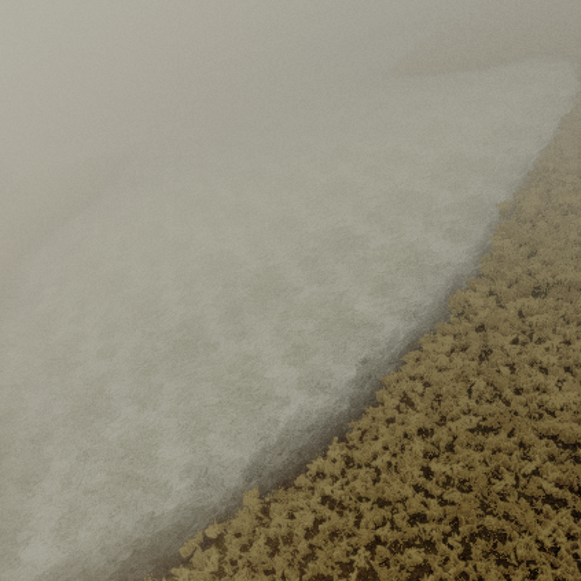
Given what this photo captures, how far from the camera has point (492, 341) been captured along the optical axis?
14856 mm

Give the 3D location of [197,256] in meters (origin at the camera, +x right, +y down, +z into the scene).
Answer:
(-6.09, -2.07, 28.36)

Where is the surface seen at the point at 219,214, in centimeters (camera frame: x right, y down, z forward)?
(-547, -547, 3357)

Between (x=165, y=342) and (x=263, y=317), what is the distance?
4934 mm

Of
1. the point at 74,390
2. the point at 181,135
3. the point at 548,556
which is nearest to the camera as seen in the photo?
the point at 548,556

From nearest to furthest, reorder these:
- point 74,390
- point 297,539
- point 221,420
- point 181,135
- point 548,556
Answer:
point 548,556
point 297,539
point 221,420
point 74,390
point 181,135

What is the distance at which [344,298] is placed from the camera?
2033 centimetres

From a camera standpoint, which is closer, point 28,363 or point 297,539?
point 297,539

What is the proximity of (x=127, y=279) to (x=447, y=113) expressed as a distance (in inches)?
1117

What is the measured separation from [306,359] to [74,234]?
29443 mm

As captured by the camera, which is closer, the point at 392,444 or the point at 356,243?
the point at 392,444

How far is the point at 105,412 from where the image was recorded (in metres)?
17.5

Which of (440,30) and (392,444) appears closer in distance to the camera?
(392,444)

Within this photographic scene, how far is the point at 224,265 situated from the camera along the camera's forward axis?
26.2m

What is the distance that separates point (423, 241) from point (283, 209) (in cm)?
1148

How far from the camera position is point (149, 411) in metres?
17.0

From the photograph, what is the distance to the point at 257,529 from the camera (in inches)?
439

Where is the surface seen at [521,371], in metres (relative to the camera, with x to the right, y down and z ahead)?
(6.94, 2.53, 13.62)
